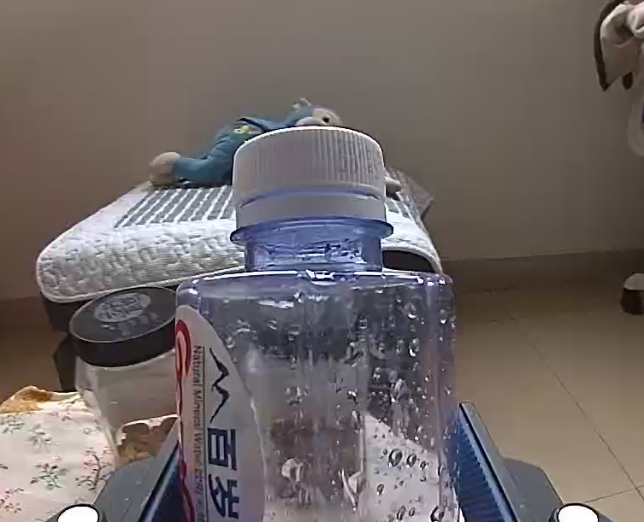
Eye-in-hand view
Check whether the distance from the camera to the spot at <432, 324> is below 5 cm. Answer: No.
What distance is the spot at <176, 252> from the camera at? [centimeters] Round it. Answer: 68 cm.
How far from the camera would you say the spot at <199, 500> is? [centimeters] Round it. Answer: 9 cm.
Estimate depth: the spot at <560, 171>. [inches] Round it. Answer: 50 in.
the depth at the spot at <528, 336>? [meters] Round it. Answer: 1.13 m.
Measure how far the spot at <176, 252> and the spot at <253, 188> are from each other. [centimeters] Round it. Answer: 60 cm.
